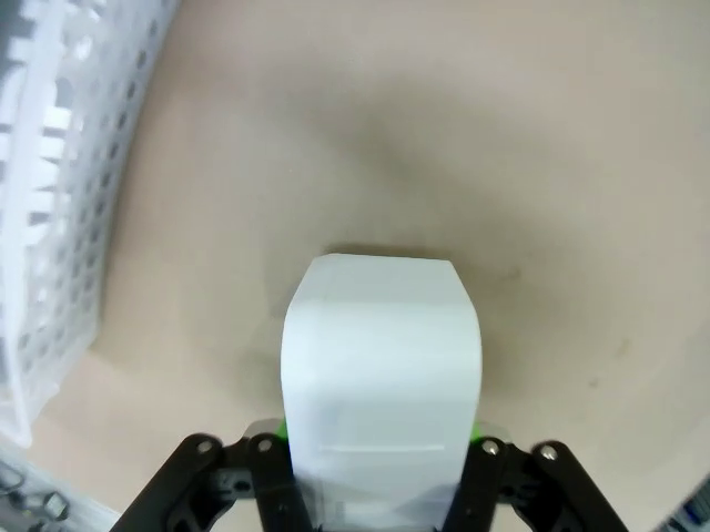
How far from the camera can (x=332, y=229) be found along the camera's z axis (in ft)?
0.47

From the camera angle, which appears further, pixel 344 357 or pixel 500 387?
pixel 500 387

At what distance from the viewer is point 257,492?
0.08m

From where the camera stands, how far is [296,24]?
0.381ft

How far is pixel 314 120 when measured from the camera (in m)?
0.13

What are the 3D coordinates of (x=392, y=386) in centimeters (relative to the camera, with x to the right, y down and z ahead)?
(0.9, 2.3, 8.3)

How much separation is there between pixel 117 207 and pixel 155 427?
0.12m

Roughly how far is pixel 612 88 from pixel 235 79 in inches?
5.20

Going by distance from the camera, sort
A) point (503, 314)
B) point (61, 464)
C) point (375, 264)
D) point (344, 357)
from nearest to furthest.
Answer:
point (344, 357) < point (375, 264) < point (503, 314) < point (61, 464)

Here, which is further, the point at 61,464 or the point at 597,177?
the point at 61,464

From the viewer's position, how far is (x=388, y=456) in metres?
0.09

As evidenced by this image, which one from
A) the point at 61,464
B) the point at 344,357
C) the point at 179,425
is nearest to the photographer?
the point at 344,357

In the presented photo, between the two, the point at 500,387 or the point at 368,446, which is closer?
the point at 368,446

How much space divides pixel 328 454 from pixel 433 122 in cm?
10.4

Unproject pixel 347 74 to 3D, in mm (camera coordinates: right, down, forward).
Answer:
(0, -66, 121)

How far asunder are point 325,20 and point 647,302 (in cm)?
16.3

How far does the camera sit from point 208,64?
12.4cm

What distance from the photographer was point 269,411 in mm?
177

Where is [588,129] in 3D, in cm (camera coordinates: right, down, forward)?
(8.2, -5.1, 11.5)

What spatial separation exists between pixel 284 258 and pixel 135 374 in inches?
4.20

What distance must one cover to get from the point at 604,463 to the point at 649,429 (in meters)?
0.03

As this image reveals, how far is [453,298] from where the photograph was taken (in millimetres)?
94

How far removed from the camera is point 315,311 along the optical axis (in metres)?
0.09
